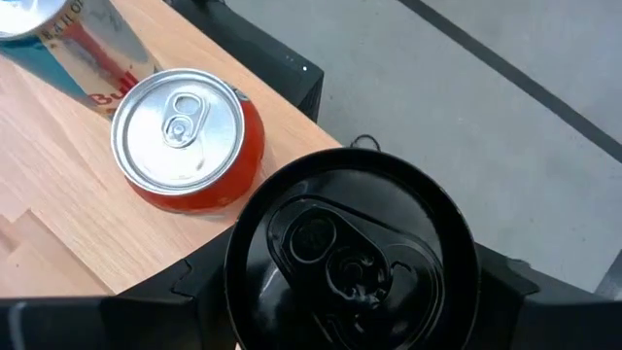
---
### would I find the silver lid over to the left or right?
Left

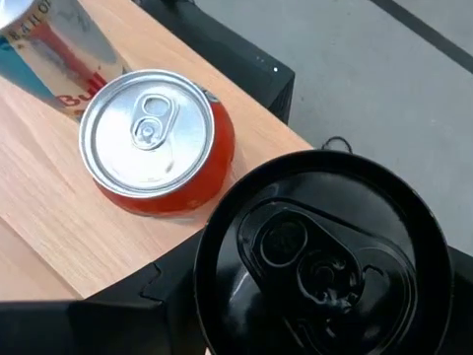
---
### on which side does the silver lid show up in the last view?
Left

